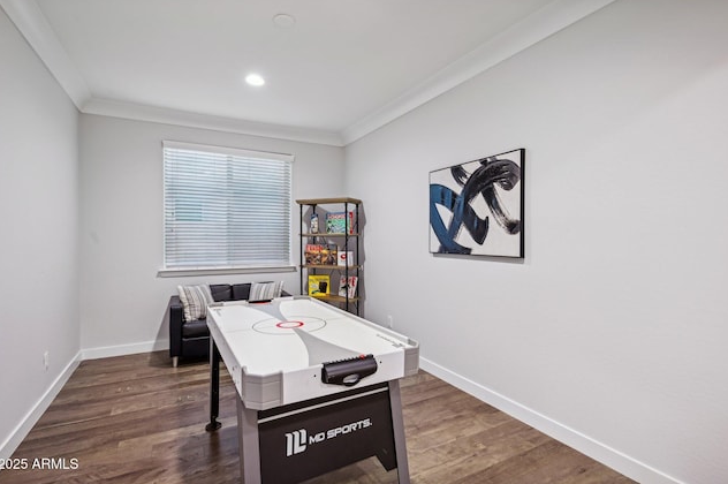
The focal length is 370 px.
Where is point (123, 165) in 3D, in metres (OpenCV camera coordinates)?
(-2.52, -0.81, 3.85)

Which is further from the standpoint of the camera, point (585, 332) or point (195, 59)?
point (195, 59)

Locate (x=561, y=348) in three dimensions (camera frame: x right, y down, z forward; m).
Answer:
(1.22, 0.66, 2.27)

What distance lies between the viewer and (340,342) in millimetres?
1801

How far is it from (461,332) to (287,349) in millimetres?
1804

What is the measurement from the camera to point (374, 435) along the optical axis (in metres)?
1.69

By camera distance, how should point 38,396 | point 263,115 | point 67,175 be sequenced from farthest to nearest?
point 263,115 > point 67,175 > point 38,396

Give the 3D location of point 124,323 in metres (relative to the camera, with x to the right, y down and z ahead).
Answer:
(-2.53, 0.86, 3.88)

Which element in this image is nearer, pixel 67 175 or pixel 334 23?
pixel 334 23

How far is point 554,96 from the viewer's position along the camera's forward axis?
89.8 inches

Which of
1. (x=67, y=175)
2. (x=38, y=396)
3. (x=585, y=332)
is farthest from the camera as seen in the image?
(x=67, y=175)

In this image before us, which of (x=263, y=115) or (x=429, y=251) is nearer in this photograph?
(x=429, y=251)

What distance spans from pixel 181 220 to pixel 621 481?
4347 mm

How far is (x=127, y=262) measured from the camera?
3879mm

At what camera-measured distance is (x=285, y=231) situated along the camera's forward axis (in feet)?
15.6

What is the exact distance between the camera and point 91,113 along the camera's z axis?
367 centimetres

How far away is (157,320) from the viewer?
4022 mm

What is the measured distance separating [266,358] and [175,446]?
4.03 feet

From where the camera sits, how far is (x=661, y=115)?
1.79 meters

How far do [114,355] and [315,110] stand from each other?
3341 millimetres

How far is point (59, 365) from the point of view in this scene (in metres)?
3.01

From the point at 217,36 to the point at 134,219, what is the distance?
2.34 metres

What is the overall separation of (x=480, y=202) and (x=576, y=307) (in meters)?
0.99
